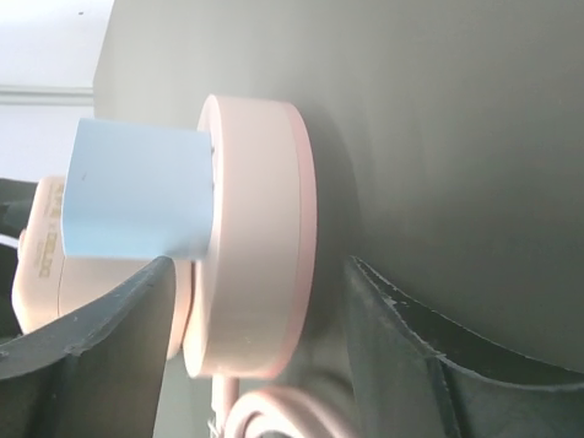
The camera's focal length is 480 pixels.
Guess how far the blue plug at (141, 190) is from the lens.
around 13.7 centimeters
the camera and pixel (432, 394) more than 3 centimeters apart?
yes
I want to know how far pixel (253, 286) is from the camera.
around 13.9 centimeters
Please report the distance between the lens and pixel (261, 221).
around 13.7 centimeters
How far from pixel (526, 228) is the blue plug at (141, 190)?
around 9.9 centimeters
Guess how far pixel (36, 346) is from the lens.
around 7.9 centimeters
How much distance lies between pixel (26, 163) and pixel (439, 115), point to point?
around 92.8 centimeters
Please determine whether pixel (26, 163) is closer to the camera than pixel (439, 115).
no
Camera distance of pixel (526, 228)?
around 10.0 centimeters
